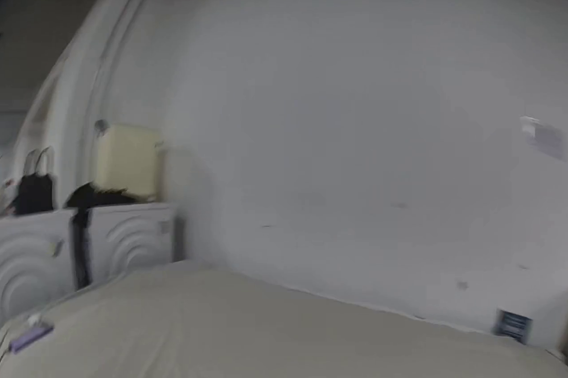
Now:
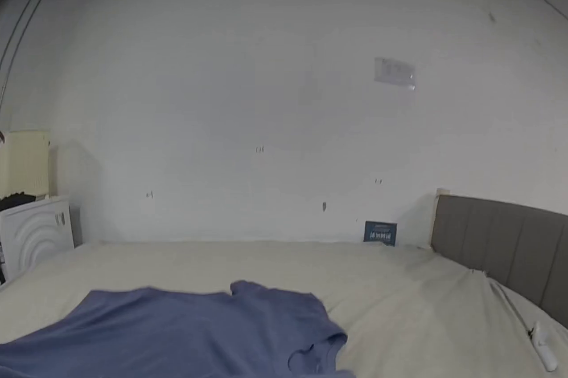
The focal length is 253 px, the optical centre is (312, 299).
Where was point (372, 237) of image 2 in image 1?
[504, 330]
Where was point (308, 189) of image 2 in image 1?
[449, 263]
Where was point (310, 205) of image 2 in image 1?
[447, 282]
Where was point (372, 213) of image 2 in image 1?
[508, 302]
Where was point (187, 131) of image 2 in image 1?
[320, 165]
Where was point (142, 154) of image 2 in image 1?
[264, 179]
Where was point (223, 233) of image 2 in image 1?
[344, 290]
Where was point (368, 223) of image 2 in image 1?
[502, 313]
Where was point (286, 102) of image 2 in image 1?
[437, 155]
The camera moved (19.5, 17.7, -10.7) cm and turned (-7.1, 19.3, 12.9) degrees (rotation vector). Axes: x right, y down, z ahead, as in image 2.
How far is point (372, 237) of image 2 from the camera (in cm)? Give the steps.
Same point in image 1: (504, 330)
Lens distortion: too large to triangulate
Estimated depth ≈ 130.4 cm
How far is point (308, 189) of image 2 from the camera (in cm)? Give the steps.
Same point in image 1: (449, 263)
Lens distortion: too large to triangulate
Estimated depth ≈ 119.6 cm
